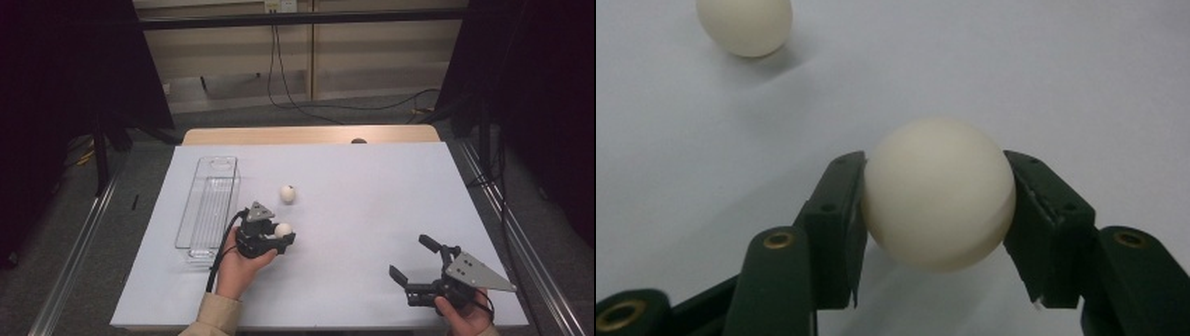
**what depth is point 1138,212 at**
~15.7 centimetres

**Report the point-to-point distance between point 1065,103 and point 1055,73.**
~2.3 centimetres

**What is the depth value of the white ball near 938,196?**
~6.7 centimetres

